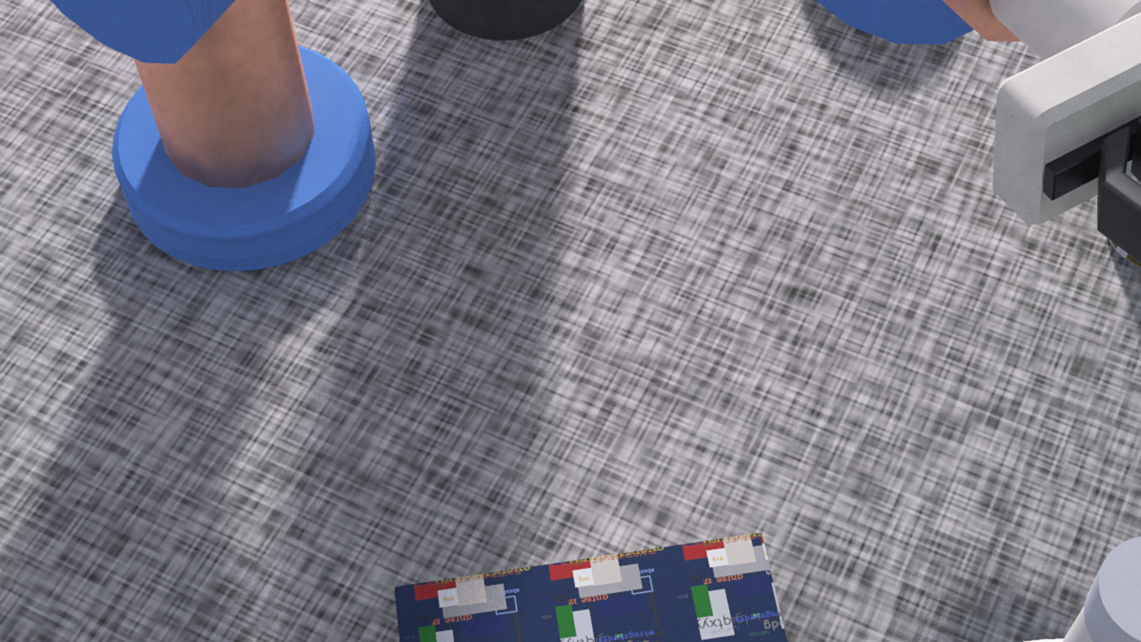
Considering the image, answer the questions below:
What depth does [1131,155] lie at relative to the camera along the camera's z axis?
60.6cm

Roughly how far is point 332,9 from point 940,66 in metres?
0.327

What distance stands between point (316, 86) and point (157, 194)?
0.098 metres

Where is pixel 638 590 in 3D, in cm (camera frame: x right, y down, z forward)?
(2.8, 11.2, 73.6)

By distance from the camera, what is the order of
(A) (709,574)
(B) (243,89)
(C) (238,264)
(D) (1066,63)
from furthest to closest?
(C) (238,264), (B) (243,89), (A) (709,574), (D) (1066,63)

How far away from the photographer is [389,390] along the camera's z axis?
0.825m

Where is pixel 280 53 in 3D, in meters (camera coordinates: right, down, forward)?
(-0.131, -0.121, 0.802)

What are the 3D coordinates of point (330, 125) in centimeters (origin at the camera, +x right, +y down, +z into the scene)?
(-11.8, -9.6, 87.0)

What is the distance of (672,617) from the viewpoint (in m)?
0.729

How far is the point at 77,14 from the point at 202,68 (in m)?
0.057

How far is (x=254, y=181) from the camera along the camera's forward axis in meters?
0.849

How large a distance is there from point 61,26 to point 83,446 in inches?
10.56

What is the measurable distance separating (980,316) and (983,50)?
0.170m

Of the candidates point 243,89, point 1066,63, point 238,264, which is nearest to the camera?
point 1066,63

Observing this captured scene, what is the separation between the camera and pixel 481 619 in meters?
0.731

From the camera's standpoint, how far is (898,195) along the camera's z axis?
2.888 ft

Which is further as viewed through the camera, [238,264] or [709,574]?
[238,264]

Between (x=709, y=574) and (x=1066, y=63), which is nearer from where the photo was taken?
(x=1066, y=63)

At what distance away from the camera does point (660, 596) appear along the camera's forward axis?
0.734m

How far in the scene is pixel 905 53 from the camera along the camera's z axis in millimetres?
933

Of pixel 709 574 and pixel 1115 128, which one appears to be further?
pixel 709 574

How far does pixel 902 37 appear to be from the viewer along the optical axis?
0.716 m

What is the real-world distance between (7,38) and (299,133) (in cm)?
21.4
